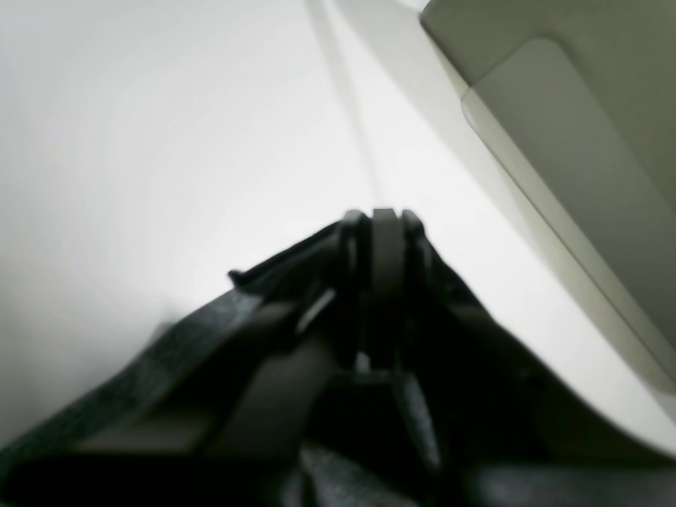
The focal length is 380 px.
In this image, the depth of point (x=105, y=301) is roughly nineteen centimetres.
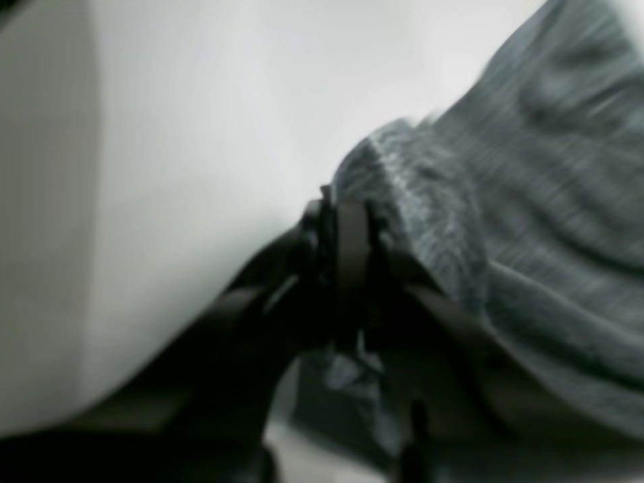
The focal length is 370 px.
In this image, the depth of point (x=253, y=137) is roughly twenty-one centimetres.
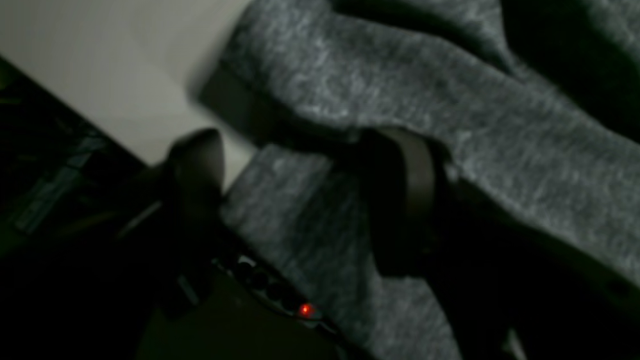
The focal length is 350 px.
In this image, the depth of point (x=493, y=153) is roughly eleven centimetres.
